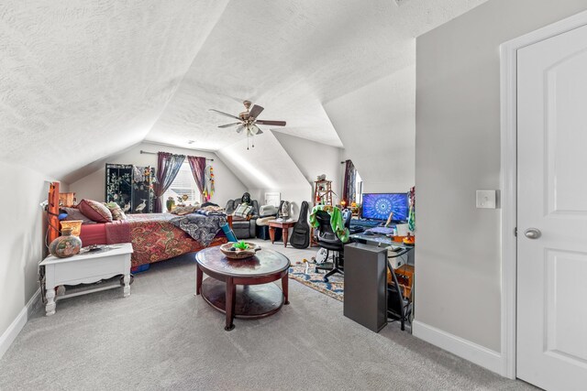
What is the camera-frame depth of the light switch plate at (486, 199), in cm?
149.4
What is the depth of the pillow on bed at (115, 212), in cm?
340.0
